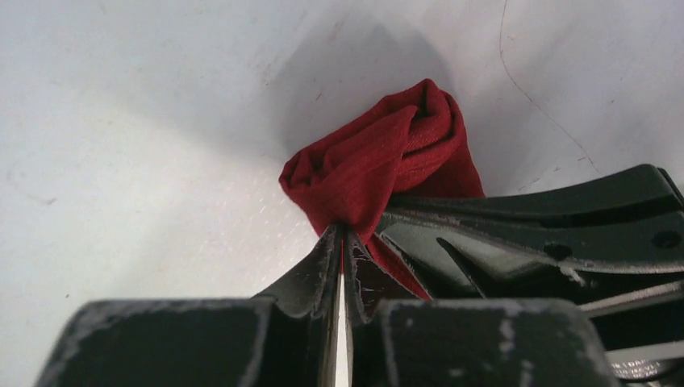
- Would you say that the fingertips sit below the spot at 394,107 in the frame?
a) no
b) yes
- b
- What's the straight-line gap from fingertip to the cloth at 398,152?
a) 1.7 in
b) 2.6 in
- a
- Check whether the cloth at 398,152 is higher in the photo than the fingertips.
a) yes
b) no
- a
